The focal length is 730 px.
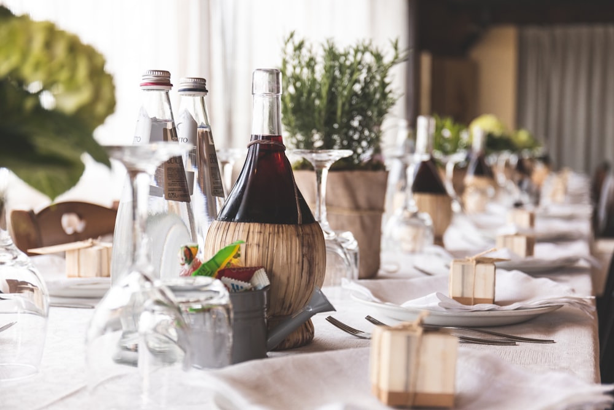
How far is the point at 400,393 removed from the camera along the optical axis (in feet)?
1.83

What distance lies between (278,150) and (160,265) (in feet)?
0.60

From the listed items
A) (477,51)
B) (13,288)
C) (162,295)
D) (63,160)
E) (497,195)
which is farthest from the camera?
(477,51)

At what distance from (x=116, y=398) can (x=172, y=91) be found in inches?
98.9

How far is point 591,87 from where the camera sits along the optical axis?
30.3 feet

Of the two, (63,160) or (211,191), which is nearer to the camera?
(63,160)

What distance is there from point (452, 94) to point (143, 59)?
19.2 feet

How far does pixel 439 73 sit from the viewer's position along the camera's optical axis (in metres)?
7.89

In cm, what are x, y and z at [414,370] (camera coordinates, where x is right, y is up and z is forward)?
(8, -13, 56)

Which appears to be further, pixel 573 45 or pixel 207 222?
pixel 573 45

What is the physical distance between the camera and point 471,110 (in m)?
8.78

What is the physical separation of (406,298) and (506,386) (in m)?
0.42

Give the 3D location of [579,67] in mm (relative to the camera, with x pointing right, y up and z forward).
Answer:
(3453, 1744, 9258)

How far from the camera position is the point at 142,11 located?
2.85m

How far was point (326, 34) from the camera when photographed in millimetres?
4918

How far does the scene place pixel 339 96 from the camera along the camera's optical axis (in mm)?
1198

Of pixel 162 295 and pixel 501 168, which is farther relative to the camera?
pixel 501 168

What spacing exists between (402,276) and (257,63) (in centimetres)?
279

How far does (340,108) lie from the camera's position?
1.19 m

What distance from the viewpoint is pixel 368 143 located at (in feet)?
4.14

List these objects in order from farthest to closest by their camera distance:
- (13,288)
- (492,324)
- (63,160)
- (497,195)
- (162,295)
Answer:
(497,195)
(492,324)
(13,288)
(162,295)
(63,160)

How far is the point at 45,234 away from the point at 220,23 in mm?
2052

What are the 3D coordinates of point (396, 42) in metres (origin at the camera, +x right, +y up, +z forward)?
(0.17, 0.30, 1.36)
